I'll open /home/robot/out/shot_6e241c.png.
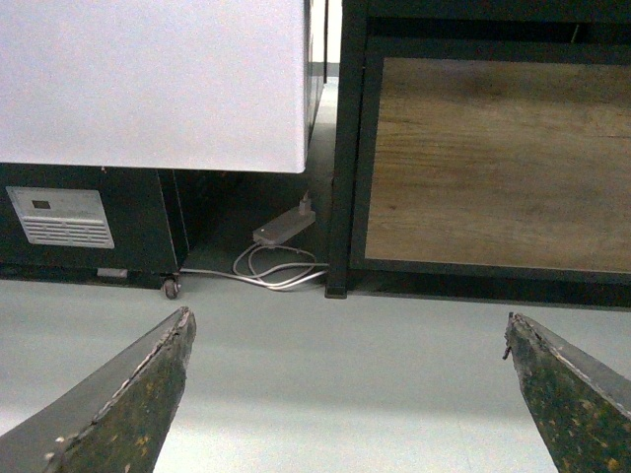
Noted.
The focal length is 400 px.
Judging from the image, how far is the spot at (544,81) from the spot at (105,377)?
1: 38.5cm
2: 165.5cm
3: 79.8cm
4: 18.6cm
3: 79.8cm
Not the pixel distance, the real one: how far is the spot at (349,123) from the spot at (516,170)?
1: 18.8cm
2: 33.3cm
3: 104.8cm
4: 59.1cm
2: 33.3cm
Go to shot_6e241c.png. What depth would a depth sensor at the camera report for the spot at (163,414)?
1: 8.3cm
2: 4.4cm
1: 8.3cm
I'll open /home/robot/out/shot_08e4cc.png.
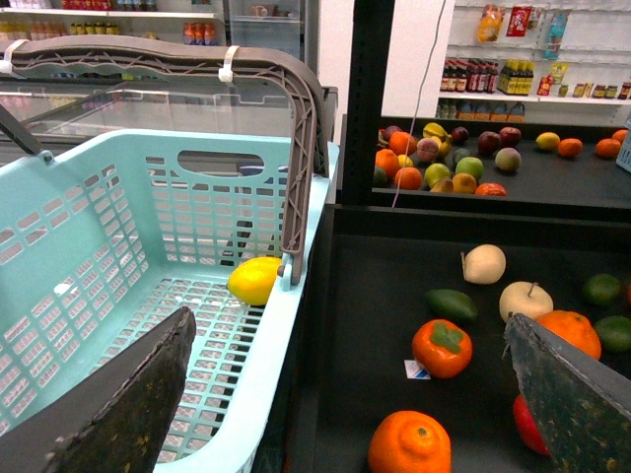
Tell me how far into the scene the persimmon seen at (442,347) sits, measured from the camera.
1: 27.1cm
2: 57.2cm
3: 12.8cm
2: 57.2cm
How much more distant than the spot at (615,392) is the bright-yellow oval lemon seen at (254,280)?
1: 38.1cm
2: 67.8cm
1: 38.1cm
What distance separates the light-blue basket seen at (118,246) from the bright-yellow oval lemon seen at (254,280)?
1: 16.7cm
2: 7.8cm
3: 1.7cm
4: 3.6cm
1: 16.7cm
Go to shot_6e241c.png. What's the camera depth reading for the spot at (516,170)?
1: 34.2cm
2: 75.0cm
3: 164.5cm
2: 75.0cm
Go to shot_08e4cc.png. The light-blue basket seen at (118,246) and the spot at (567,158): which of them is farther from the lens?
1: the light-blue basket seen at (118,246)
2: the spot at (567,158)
2: the spot at (567,158)
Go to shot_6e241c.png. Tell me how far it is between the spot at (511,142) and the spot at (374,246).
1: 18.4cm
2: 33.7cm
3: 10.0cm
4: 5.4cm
2: 33.7cm
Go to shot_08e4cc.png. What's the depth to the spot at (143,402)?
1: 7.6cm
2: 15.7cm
1: 7.6cm
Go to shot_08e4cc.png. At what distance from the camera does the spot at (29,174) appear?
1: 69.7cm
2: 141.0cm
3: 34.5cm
3: 34.5cm
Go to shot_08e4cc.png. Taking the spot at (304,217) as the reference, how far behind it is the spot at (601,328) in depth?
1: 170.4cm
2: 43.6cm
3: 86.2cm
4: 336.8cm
2: 43.6cm
